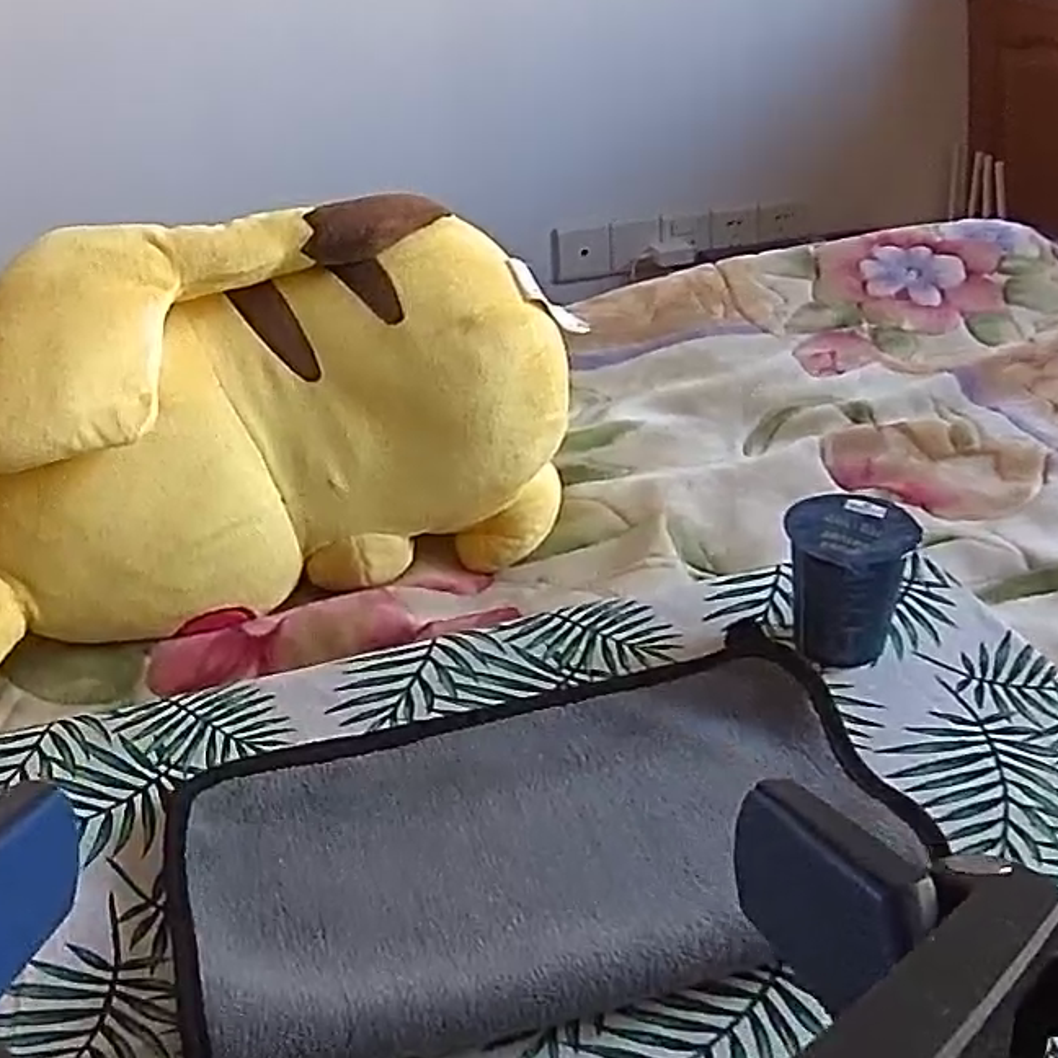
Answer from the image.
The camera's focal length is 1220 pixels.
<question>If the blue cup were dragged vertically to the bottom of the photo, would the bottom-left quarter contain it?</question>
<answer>no</answer>
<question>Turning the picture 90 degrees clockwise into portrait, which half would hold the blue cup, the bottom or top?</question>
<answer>bottom</answer>
